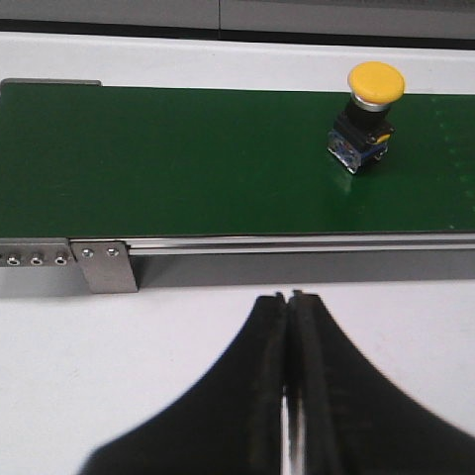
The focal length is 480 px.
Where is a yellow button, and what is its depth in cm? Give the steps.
Position in the image: (375, 81)
Edge pixels: (348, 83), (404, 83)
Size in the image = 404 − 348 = 56 px
Physical size ≈ 3.6 cm
Depth = focal length × physical size ÷ size in the image = 480 × 3.6 ÷ 56 = 30.9 cm
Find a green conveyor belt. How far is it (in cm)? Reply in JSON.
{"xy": [78, 160], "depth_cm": 34.9}
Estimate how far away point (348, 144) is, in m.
0.351
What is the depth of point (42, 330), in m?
0.344
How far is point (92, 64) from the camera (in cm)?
51.1
